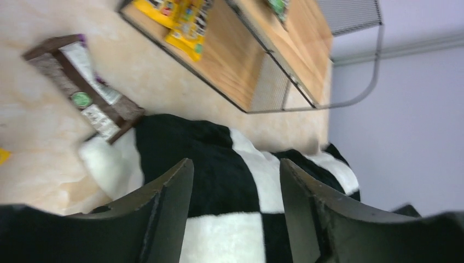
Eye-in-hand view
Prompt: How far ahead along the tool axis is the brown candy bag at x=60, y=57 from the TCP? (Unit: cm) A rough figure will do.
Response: 14 cm

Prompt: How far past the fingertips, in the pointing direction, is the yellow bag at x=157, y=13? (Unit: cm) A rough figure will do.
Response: 26 cm

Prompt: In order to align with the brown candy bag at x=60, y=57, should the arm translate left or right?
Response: left

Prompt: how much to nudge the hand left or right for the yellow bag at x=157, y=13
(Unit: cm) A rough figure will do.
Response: 11 cm to the left

